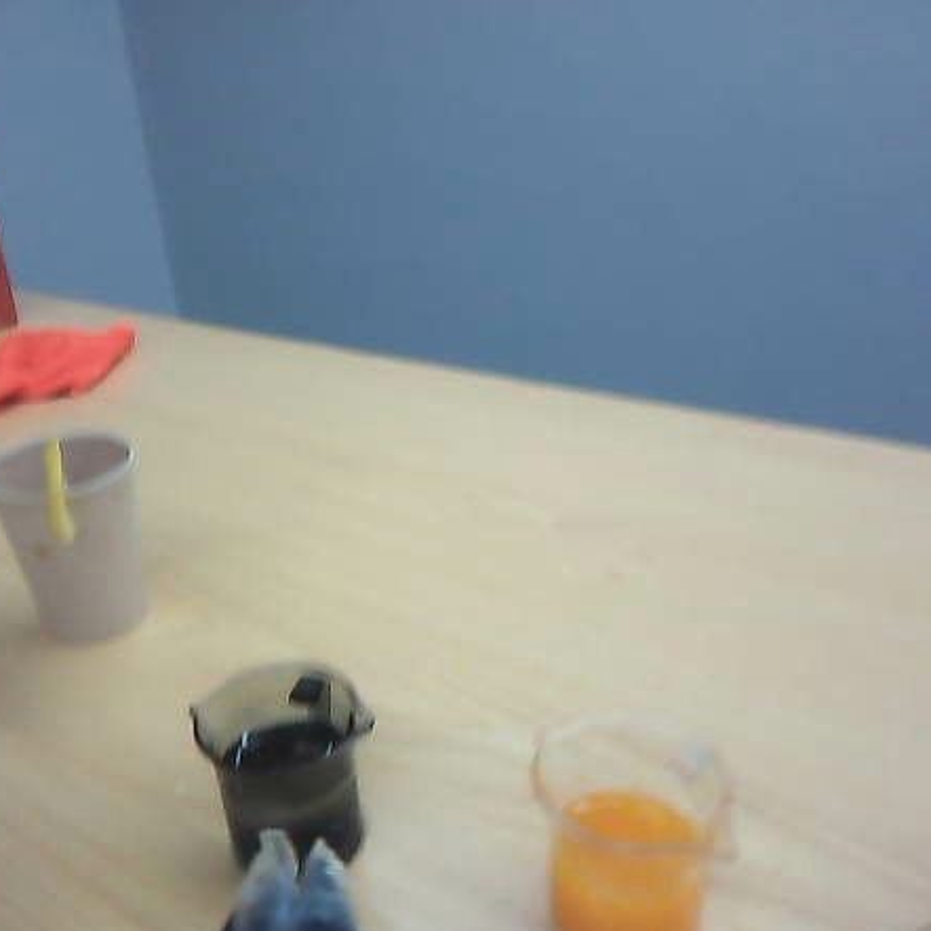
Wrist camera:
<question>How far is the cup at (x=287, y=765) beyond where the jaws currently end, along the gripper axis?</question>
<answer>16.9 centimeters.</answer>
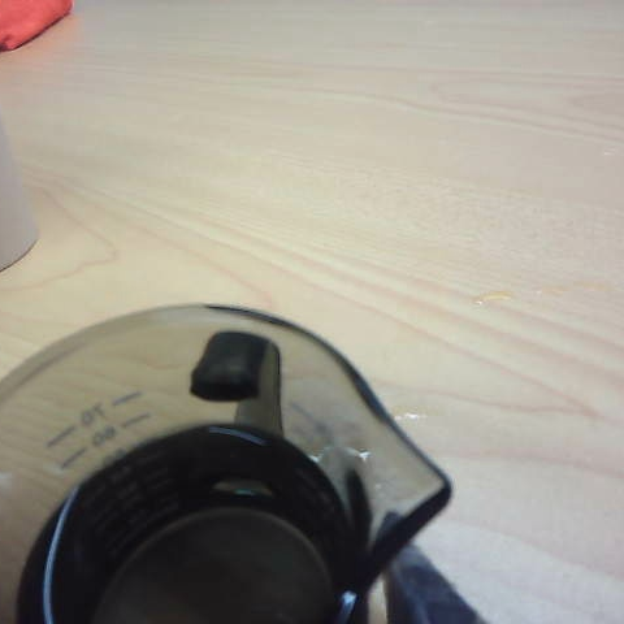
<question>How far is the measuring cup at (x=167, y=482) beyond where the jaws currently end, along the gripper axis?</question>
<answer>3.7 centimeters.</answer>
